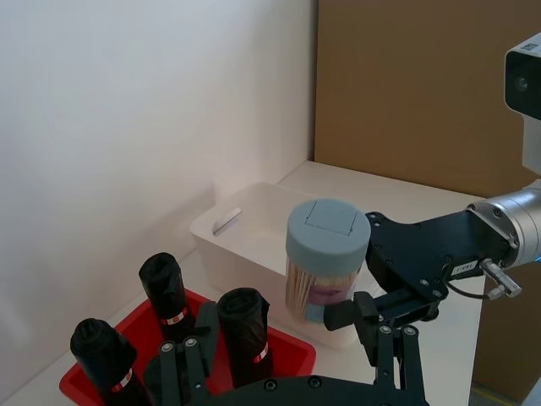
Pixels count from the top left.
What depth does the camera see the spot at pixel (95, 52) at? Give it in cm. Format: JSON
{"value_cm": 41.1}
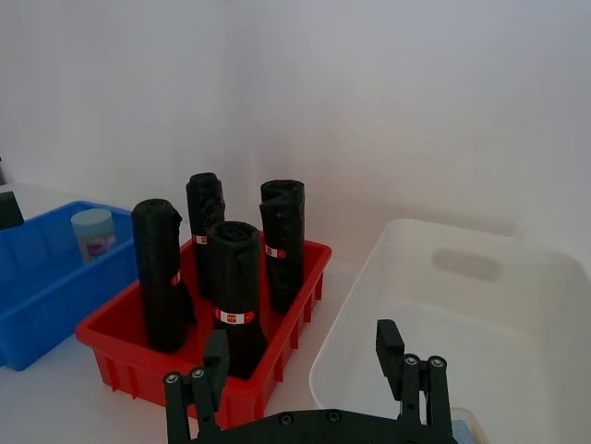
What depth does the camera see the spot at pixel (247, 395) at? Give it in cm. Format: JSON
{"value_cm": 26.7}
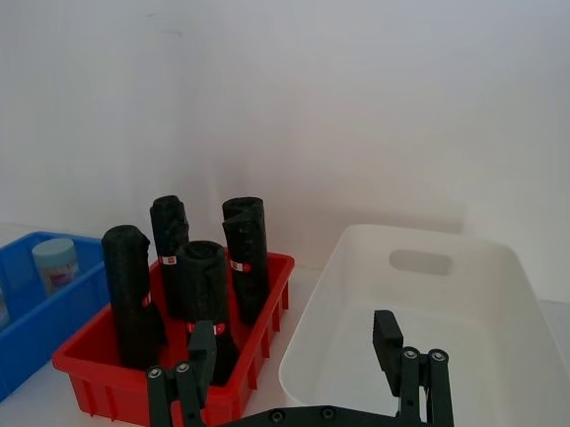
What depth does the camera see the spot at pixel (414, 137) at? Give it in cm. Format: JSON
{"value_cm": 50.3}
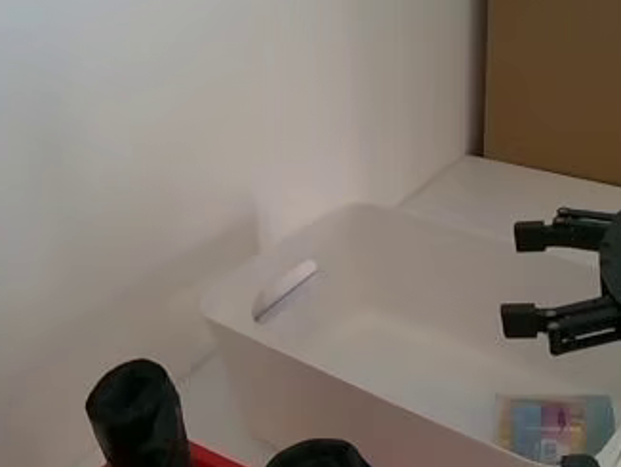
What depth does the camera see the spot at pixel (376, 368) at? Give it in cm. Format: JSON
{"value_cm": 62.7}
